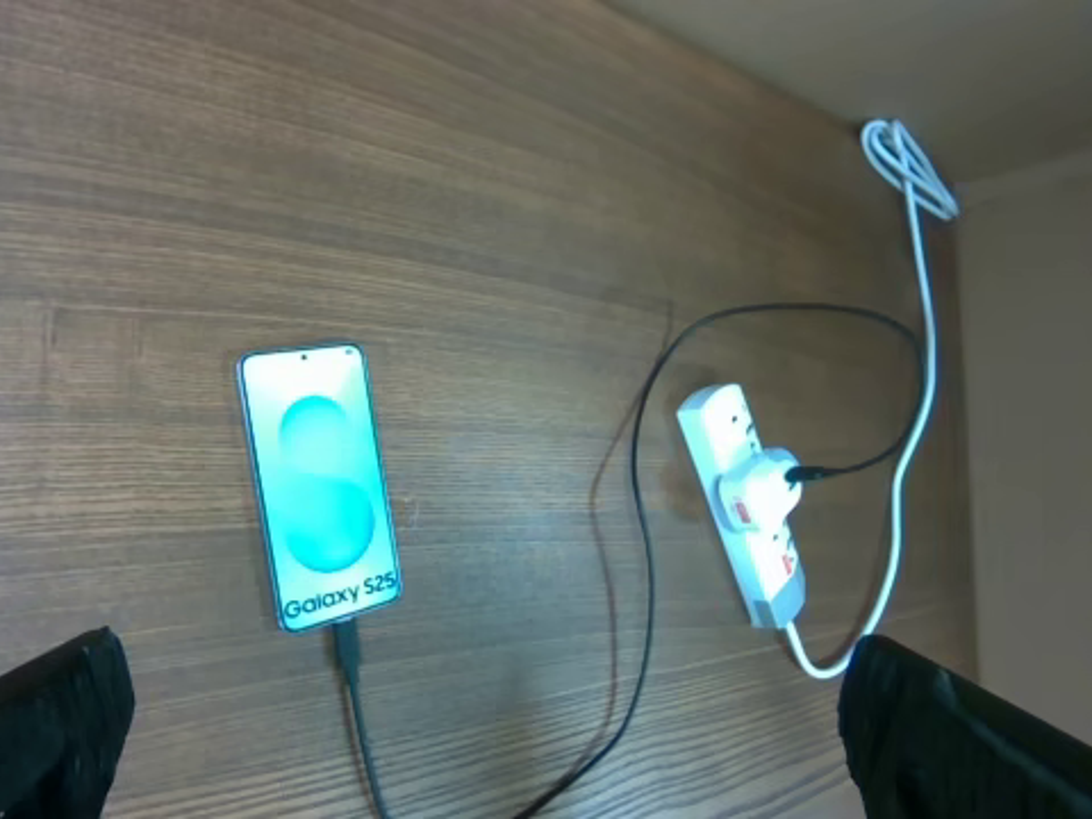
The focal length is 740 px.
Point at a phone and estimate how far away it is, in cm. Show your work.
Pixel: (305, 396)
Edge pixels: (297, 349), (343, 618)
Size in the image = √((343 − 297)² + (618 − 349)²) = 273 px
Physical size ≈ 14.3 cm
Distance = focal length × physical size ÷ size in the image = 740 × 14.3 ÷ 273 = 38.8 cm
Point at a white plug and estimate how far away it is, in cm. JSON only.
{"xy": [751, 497], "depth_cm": 53.6}
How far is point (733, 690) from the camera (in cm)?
58.4
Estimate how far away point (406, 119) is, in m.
0.441
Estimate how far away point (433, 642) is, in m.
0.428
